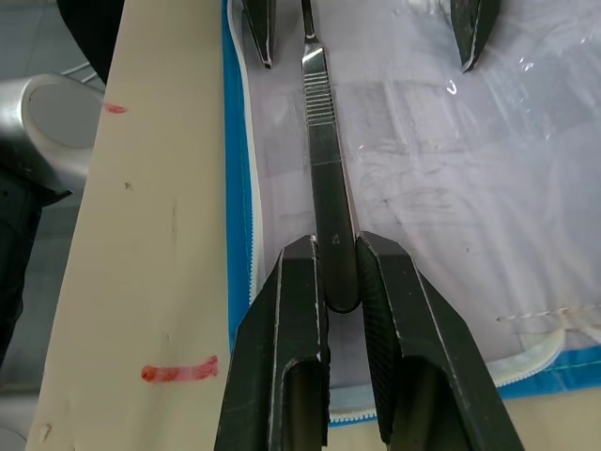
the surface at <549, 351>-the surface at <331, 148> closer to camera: surface at <549, 351>
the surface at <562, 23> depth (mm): 135
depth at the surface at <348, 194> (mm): 118
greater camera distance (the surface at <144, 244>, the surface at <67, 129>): surface at <67, 129>
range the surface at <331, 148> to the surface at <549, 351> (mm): 85
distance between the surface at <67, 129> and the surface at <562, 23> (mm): 326
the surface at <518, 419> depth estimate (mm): 93
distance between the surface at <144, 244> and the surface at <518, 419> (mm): 121
